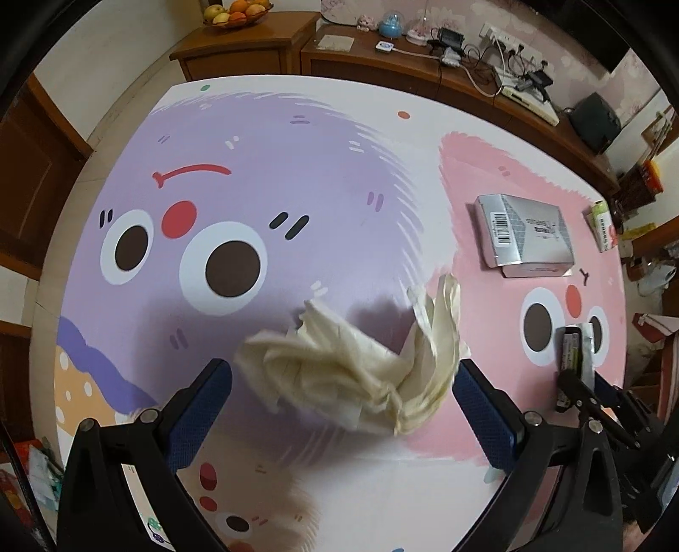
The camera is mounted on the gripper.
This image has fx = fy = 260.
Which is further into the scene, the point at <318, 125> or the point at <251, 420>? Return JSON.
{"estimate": "point at <318, 125>"}
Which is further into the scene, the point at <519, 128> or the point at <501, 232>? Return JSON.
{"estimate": "point at <519, 128>"}
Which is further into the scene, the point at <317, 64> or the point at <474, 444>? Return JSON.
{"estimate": "point at <317, 64>"}
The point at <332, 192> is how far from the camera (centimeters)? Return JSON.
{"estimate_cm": 18.0}
